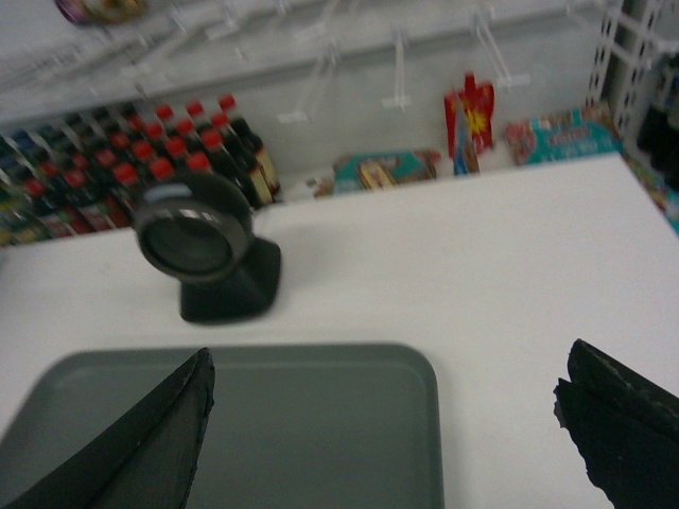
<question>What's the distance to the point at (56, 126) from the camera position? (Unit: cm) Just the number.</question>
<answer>90.9</answer>
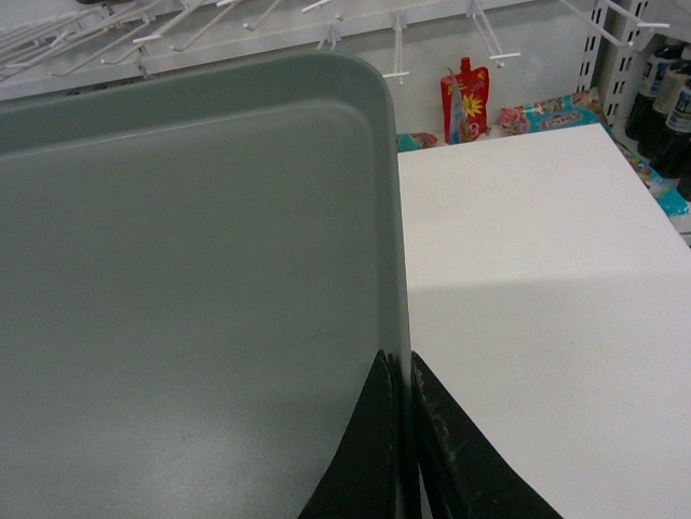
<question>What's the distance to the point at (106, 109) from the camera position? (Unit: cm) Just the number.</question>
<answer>16.5</answer>
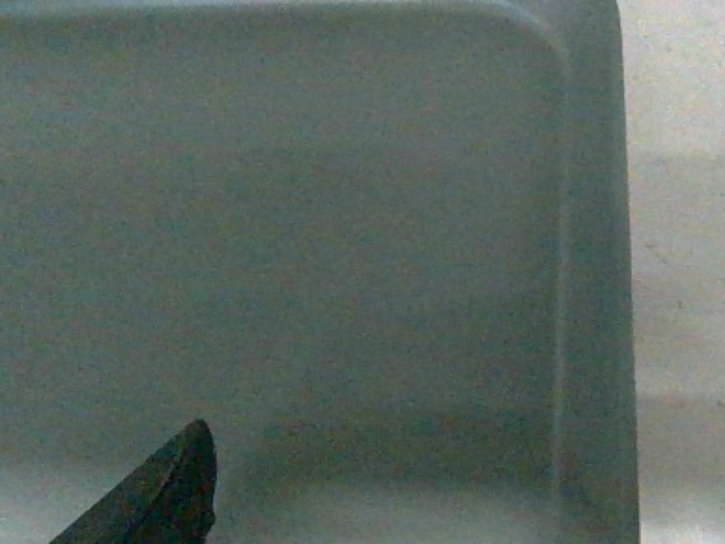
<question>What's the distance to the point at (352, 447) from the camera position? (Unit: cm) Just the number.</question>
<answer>10.7</answer>
